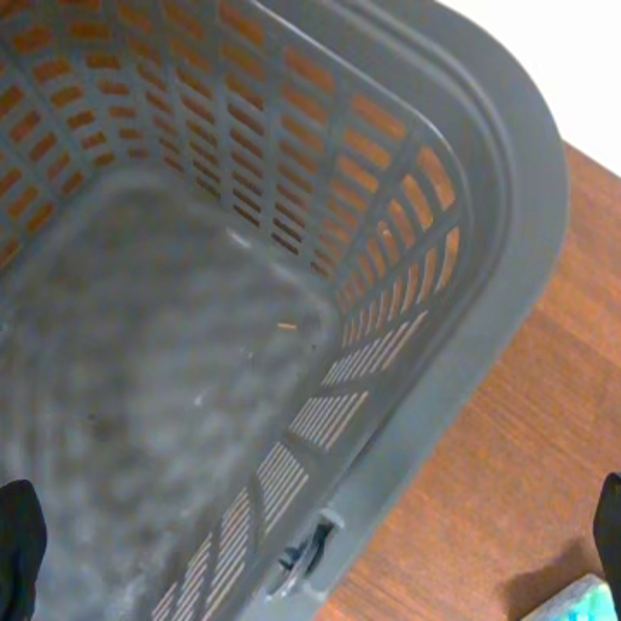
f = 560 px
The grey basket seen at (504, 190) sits 106 millimeters from the gripper's fingertips.
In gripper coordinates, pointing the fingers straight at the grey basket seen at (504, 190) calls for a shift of 51 millimeters to the right and 33 millimeters up.
